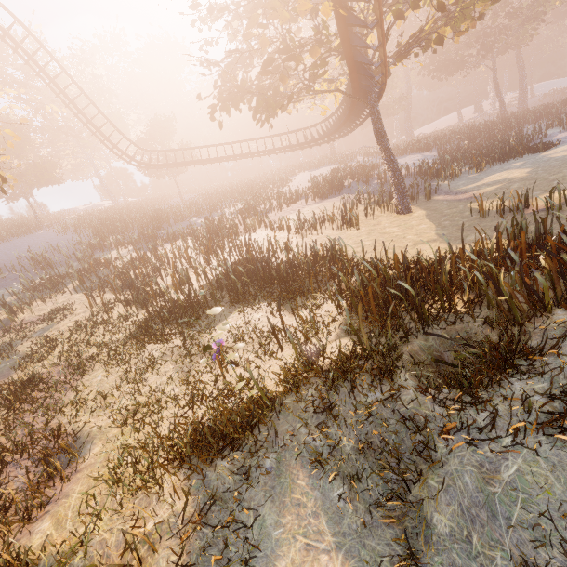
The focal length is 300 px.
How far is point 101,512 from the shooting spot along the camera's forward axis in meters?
4.88

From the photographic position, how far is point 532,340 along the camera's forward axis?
5268 millimetres

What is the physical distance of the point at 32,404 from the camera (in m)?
8.18

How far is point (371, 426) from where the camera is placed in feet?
16.3

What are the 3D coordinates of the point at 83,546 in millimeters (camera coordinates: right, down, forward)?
(-2887, 3778, 4307)

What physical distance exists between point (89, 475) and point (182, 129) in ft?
250

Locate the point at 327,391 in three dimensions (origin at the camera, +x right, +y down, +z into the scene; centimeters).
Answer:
(82, 201, 559)

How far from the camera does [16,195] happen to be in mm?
38268

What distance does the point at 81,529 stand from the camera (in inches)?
186

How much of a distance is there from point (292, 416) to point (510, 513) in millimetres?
3209

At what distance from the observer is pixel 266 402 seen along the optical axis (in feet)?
19.3

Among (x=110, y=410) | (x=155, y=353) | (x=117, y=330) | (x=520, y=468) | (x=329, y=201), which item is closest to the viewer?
(x=520, y=468)

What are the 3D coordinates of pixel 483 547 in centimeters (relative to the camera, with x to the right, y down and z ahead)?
(247, 325, 378)

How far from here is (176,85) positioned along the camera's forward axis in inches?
2314

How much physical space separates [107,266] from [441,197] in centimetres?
2091

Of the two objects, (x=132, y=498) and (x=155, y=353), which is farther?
(x=155, y=353)

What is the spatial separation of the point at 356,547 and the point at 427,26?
22.7m

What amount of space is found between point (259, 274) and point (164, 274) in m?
5.82

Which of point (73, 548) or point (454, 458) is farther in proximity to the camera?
point (73, 548)

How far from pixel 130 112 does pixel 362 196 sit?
46656 millimetres

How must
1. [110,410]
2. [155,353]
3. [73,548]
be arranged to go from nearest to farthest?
1. [73,548]
2. [110,410]
3. [155,353]

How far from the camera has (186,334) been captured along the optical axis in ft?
32.9

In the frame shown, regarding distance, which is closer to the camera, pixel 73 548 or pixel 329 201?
pixel 73 548
